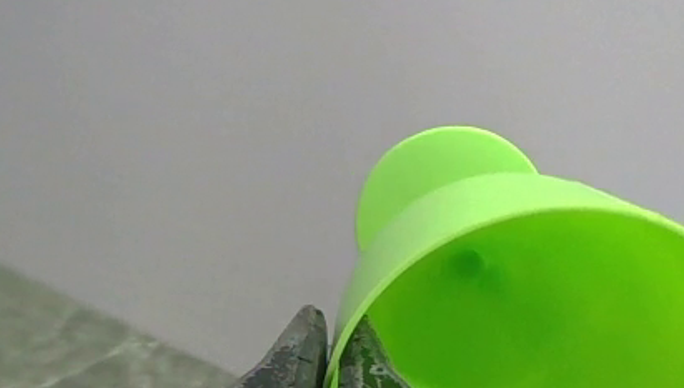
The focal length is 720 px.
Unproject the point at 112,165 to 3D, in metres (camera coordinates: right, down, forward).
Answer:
(-0.225, -0.027, 0.714)

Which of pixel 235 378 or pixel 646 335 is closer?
pixel 646 335

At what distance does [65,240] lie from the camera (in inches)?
29.66

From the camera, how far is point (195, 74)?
2.211ft

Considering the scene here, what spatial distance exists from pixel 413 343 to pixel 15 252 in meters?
0.666

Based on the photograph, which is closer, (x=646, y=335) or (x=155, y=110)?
(x=646, y=335)

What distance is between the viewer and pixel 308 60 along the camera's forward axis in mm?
677

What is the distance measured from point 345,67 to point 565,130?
23.9cm

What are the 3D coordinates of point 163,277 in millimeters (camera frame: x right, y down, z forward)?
(-194, 92, 790)

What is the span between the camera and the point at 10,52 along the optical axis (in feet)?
2.124

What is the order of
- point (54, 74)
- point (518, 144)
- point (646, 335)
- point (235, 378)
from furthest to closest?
point (235, 378) → point (518, 144) → point (54, 74) → point (646, 335)

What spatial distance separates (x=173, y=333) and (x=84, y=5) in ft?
1.252

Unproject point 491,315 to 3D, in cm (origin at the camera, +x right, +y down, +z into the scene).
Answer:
(4.2, 3.4, 19.7)

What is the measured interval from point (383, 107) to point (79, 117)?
288mm

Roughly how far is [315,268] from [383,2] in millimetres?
306

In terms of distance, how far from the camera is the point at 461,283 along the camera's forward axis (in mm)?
203

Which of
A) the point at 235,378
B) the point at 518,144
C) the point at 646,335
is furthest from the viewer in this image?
the point at 235,378

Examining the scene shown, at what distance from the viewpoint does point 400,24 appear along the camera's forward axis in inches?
26.18

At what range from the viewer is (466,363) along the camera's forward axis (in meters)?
0.191

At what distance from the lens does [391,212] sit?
0.881 feet

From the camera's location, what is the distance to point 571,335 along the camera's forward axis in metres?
0.179

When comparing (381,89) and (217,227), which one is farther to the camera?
(217,227)

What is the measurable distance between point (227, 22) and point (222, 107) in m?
0.083
